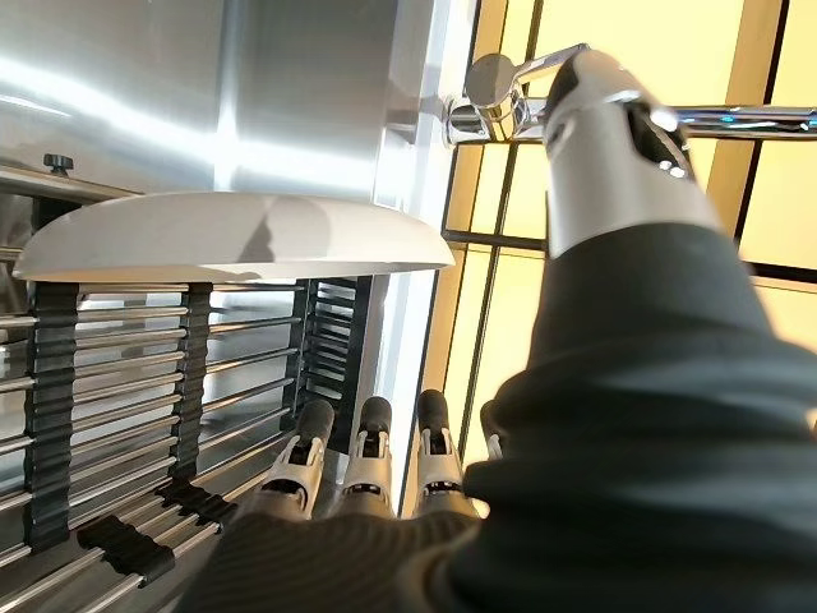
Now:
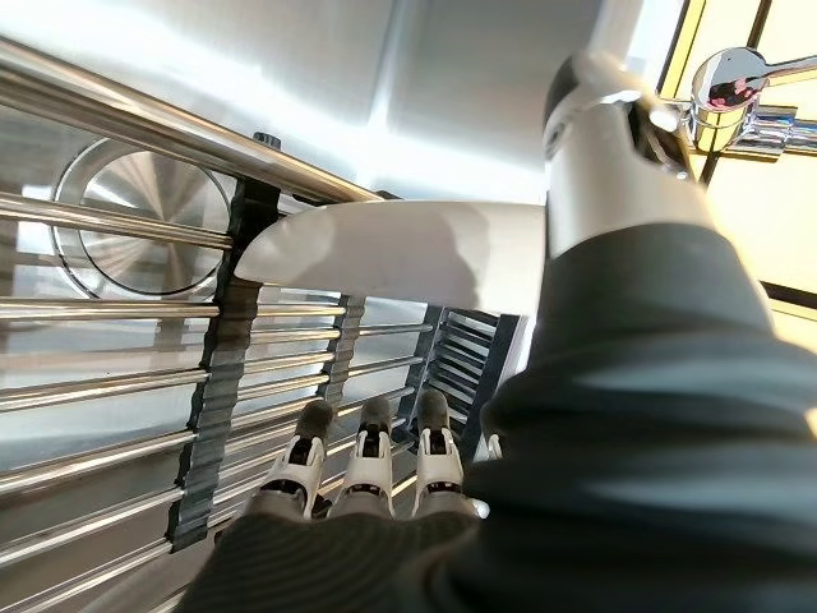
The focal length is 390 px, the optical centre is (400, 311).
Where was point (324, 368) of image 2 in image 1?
[178, 366]
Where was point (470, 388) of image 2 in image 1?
[343, 368]
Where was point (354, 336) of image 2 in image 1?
[205, 333]
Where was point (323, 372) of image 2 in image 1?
[177, 370]
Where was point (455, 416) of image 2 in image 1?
[335, 395]
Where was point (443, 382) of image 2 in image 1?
[323, 368]
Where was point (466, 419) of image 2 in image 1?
[341, 396]
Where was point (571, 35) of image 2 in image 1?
[375, 45]
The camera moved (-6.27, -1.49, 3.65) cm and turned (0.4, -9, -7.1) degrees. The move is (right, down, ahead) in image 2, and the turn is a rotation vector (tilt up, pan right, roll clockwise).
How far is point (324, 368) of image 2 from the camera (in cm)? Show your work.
Same point in image 1: (178, 366)
Lens distortion: small
Without the rotation = (178, 366) rotated by (-0.4, 9, 7.1) degrees = (248, 342)
Disparity in x = 248 − 324 = -76 px
Pixels from centre = 248 − 400 = -152 px
Depth = (focal length × move right − pixels from centre × move ahead) ÷ disparity = (390 × (-6.27) − (-152) × 3.65) ÷ (-76) = (-2445.3 − (-554.8)) ÷ (-76) = -1890.5 ÷ (-76) = 24.9 cm
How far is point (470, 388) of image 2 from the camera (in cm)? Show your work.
Same point in image 1: (343, 368)
Lens distortion: small
Without the rotation = (343, 368) rotated by (-0.4, 9, 7.1) degrees = (398, 366)
Disparity in x = 398 − 470 = -72 px
Pixels from centre = 398 − 400 = -2 px
Depth = (focal length × move right − pixels from centre × move ahead) ÷ disparity = (390 × (-6.27) − (-2) × 3.65) ÷ (-72) = (-2445.3 − (-7.3)) ÷ (-72) = -2438 ÷ (-72) = 33.9 cm
